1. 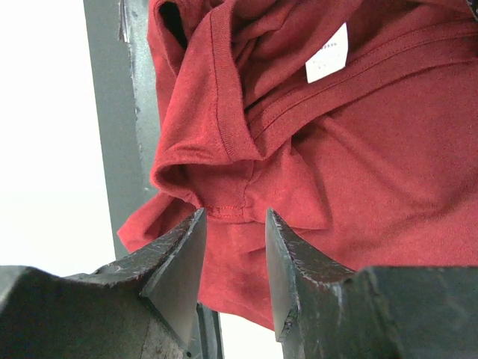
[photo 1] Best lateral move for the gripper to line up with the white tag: right.
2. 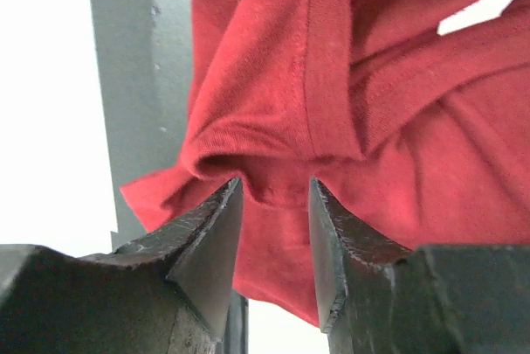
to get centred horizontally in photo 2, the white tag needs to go left.
